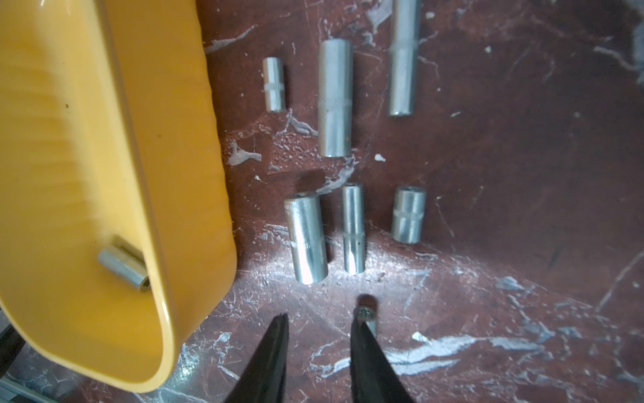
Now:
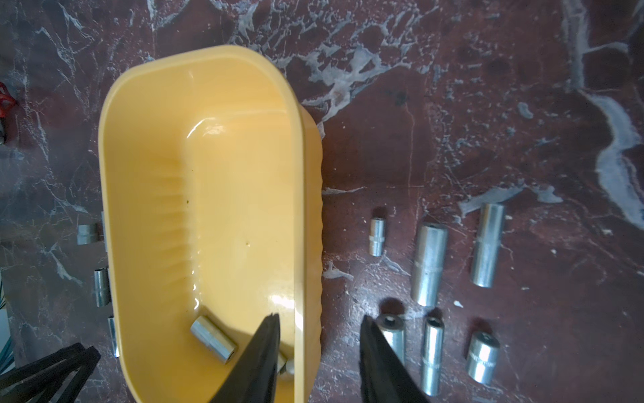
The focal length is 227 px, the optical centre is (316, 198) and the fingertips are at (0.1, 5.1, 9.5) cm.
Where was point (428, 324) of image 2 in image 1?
[344, 188]
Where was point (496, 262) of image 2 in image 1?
[415, 77]
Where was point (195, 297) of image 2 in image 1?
[102, 225]
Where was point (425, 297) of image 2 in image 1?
[332, 143]
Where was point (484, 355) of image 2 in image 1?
[407, 205]
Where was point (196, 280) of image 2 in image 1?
[99, 205]
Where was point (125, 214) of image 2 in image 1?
out of view
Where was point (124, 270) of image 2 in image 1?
out of view
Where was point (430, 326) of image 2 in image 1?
[346, 189]
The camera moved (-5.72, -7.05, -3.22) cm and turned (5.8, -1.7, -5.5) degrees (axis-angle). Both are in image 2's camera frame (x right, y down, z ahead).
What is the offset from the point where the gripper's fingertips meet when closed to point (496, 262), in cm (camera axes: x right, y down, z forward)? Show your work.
Match in image 1: (415, 77)
Lens distortion: small
Corrected for the turn = (415, 77) rotated by (-5.8, 1.7, 5.5) degrees = (428, 113)
Parallax in y = 113 - 262 = -149 px
Pixels from centre = 113 - 198 = -85 px
Depth = (focal length * move down - pixels from centre * move ahead) / parallax = (227 * (-7.05) - (-85) * (-3.22)) / (-149) = (-1600.35 - 273.7) / (-149) = -1874.05 / (-149) = 12.6 cm
Right of the camera ≈ 10.1 cm
Down from the camera ≈ 3.3 cm
Offset = (right, down, depth) - fingertips = (10.1, 3.3, 12.6) - (0.1, 5.1, 9.5) = (10.0, -1.8, 3.1) cm
Would closing now pinch that exact spot? no
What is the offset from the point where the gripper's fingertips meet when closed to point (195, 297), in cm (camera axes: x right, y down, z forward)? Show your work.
Match in image 1: (102, 225)
Lens distortion: small
Corrected for the turn = (102, 225) rotated by (-5.8, 1.7, 5.5) degrees = (109, 227)
Parallax in x = 109 - 195 = -86 px
Pixels from centre = 109 - 316 = -207 px
Depth = (focal length * move right - pixels from centre * move ahead) / parallax = (227 * (-5.72) - (-207) * (-3.22)) / (-86) = (-1298.44 - 666.54) / (-86) = -1964.98 / (-86) = 22.8 cm
Right of the camera ≈ -12.2 cm
Down from the camera ≈ 9.4 cm
Offset = (right, down, depth) - fingertips = (-12.2, 9.4, 22.8) - (0.1, 5.1, 9.5) = (-12.3, 4.3, 13.3) cm
Would closing now pinch that exact spot? no
